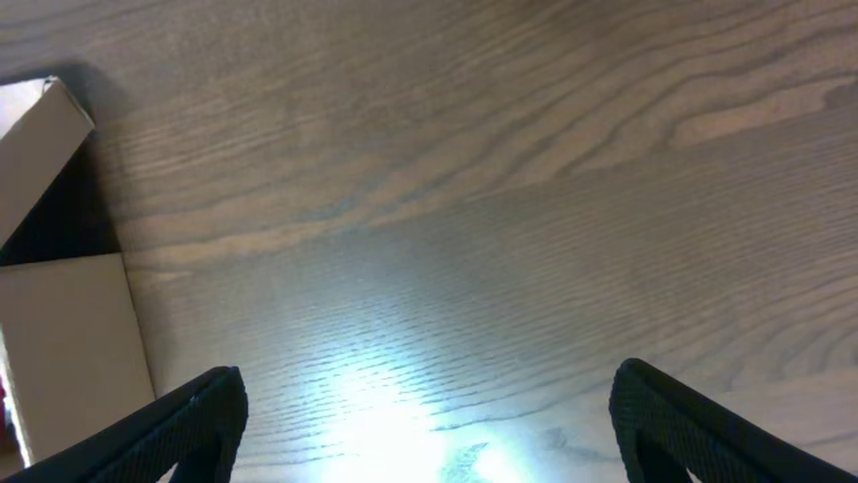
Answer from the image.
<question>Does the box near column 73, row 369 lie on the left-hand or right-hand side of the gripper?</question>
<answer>left</answer>
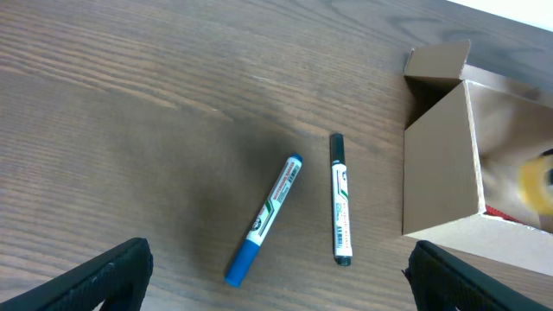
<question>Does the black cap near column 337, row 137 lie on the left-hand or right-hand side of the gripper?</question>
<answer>right</answer>
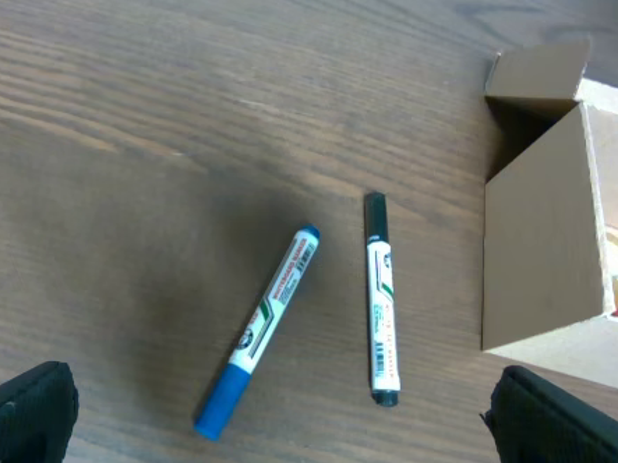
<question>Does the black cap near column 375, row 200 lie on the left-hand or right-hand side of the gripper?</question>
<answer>right</answer>
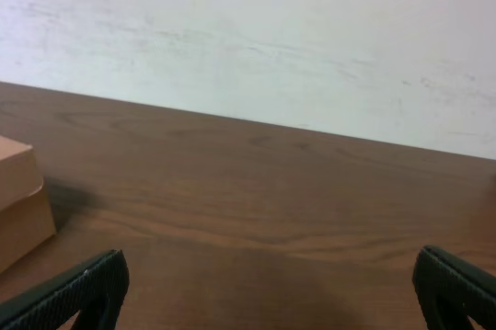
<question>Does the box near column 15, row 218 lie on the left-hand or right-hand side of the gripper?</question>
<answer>left</answer>
